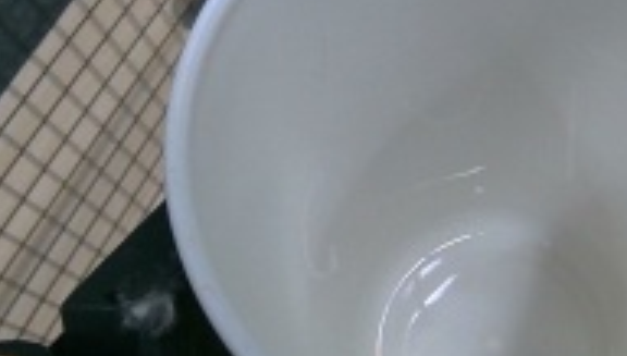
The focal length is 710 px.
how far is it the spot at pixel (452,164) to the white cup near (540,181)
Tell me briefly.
Straight line: 1.6 cm.
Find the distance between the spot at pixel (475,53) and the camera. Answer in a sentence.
I'd estimate 9.0 cm.
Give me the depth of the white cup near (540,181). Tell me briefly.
Roughly 11.6 cm.
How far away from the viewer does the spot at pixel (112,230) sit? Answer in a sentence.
I'd say 37.3 cm.
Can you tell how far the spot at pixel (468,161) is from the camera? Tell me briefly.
Around 11.4 cm.
